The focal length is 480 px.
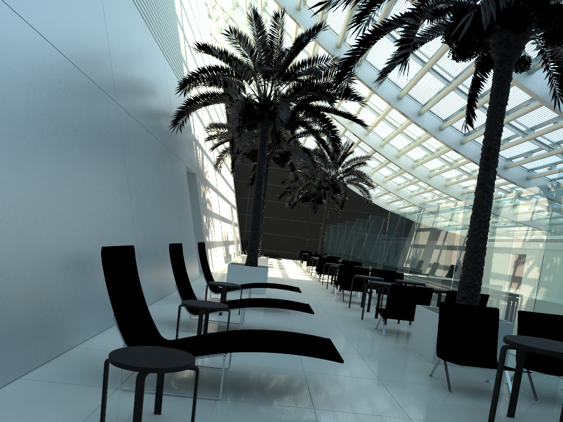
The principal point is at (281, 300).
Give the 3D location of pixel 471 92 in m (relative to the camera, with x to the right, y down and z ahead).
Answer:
(3.22, -3.53, 8.12)

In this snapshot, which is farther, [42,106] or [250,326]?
[250,326]

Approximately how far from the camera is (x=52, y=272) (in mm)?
4731

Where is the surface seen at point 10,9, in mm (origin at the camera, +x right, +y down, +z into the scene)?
(-2516, -2701, 4454)

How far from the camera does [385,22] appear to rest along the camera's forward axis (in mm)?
7000

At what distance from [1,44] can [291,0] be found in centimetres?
1557

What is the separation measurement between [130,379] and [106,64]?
542 centimetres

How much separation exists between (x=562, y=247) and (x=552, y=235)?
0.21m

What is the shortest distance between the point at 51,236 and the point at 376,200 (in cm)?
3333

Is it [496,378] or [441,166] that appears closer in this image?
[496,378]

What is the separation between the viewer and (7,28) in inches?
172

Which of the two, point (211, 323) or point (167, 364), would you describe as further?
point (211, 323)

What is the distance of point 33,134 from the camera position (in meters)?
4.64

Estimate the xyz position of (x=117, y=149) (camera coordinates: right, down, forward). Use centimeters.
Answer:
(-251, -232, 736)

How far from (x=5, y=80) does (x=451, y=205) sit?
9.15 m

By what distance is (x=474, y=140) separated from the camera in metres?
17.9

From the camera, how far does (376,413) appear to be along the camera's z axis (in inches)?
161

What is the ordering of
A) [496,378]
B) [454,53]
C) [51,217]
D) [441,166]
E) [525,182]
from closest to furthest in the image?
[496,378] < [51,217] < [454,53] < [525,182] < [441,166]

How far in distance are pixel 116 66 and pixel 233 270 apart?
5239 mm

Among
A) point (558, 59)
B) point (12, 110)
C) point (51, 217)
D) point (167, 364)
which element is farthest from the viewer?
point (558, 59)

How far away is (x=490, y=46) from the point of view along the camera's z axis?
648 cm

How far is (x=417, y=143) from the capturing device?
67.0 feet

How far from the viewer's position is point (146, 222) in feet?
28.3
